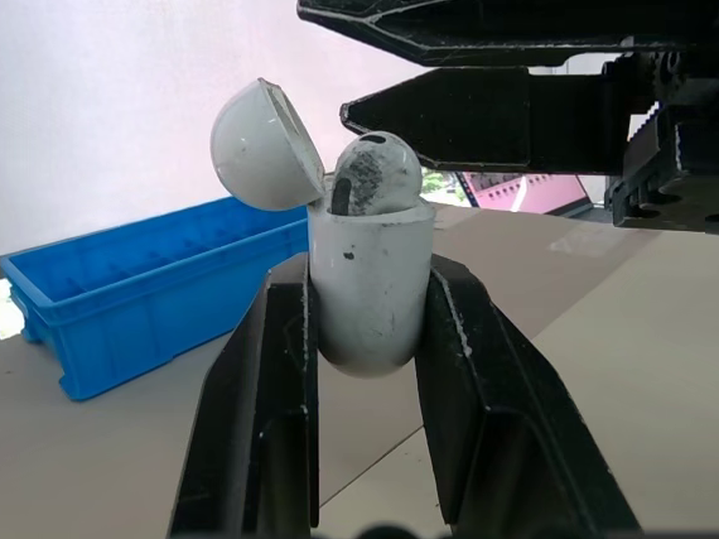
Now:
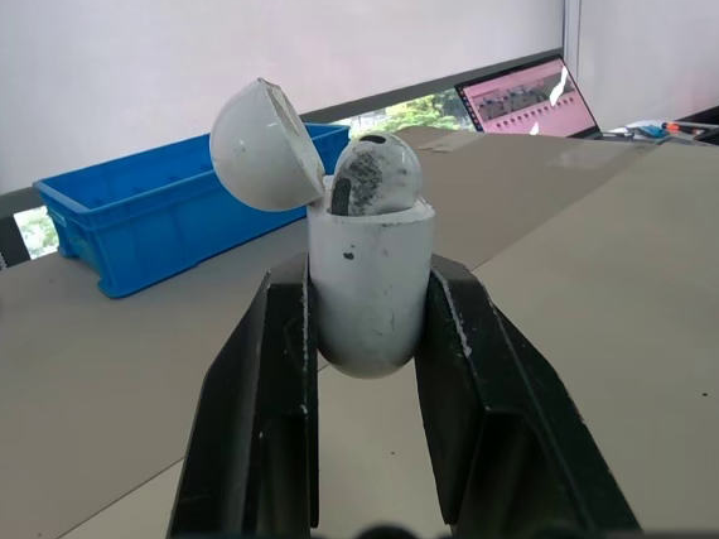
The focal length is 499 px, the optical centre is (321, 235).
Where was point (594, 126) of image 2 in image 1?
[585, 198]
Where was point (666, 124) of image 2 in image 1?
hidden
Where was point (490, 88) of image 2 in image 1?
hidden
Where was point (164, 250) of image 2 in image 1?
[136, 345]
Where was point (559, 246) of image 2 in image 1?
[570, 355]
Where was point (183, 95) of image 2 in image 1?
[170, 164]
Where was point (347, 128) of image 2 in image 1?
hidden
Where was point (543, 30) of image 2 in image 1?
hidden
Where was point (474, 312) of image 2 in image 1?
on the gripper
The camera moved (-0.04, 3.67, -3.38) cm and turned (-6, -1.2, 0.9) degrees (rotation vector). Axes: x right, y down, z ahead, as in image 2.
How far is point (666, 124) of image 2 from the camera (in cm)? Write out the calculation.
In image 1: hidden, so can't triangulate
Depth: about 114.1 cm
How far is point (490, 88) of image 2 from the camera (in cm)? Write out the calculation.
In image 1: hidden, so can't triangulate
Depth: about 105.8 cm
